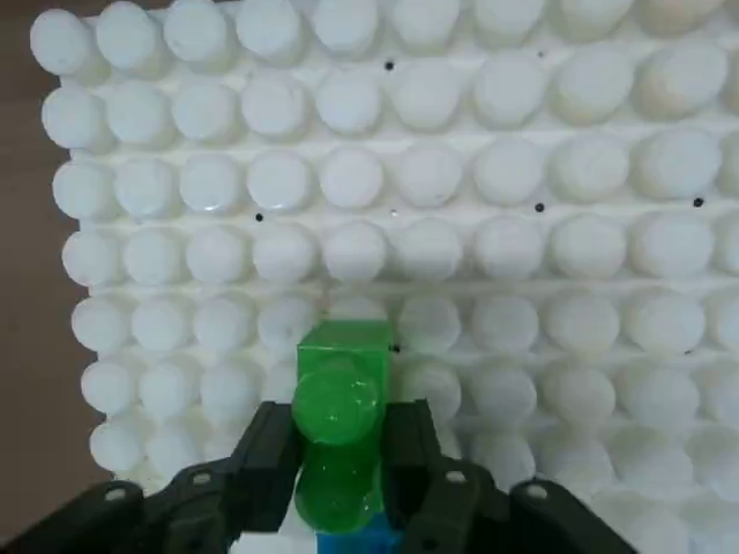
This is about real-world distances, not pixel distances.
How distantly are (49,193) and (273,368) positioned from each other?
16.4 centimetres

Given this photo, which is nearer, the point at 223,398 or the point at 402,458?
the point at 402,458

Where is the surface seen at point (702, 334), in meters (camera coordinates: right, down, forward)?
(0.131, 0.021, 0.176)

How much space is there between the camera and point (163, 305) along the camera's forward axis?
0.206m

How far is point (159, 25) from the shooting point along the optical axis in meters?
0.190

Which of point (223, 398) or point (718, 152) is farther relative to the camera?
point (223, 398)

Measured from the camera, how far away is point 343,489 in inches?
5.09

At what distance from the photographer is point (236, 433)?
0.212 metres

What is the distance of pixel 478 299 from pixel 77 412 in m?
0.239

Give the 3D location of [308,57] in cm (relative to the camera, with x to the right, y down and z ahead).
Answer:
(-2.7, -9.6, 18.9)

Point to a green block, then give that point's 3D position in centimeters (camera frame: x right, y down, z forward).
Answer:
(340, 426), at (-0.9, 4.0, 12.2)

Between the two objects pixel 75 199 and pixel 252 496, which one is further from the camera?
pixel 75 199

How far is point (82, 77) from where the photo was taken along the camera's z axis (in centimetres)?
19.9

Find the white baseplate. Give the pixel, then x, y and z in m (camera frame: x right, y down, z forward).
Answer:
[554, 231], at (0.074, -0.020, 0.181)

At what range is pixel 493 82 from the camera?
17.2 centimetres

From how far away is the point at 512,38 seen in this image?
17.1 centimetres

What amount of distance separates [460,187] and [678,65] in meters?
0.088

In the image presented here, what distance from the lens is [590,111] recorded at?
6.62 inches

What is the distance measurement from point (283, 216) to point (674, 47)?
0.165m
